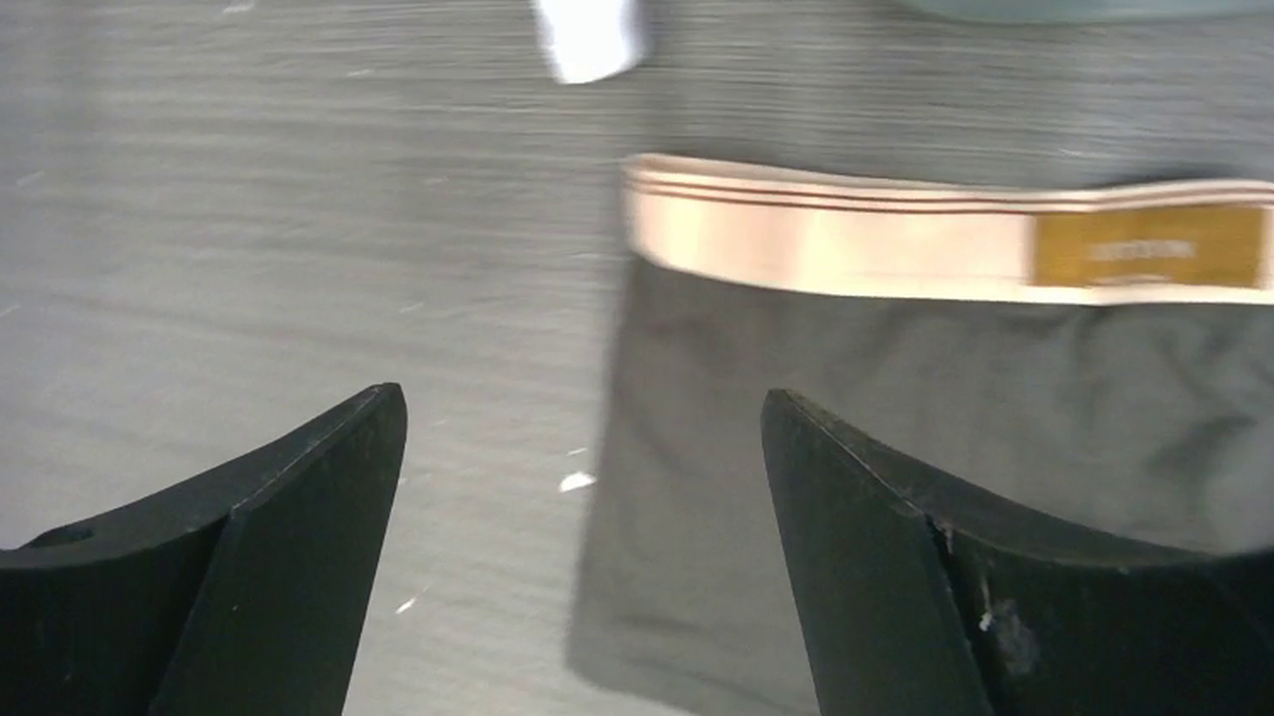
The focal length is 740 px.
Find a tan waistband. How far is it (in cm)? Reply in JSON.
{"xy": [1194, 240], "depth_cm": 19.7}
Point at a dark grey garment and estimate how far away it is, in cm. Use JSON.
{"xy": [1130, 414], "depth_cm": 23.0}
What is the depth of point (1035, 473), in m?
0.241
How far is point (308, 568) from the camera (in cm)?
10.1
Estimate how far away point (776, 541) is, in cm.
27.2
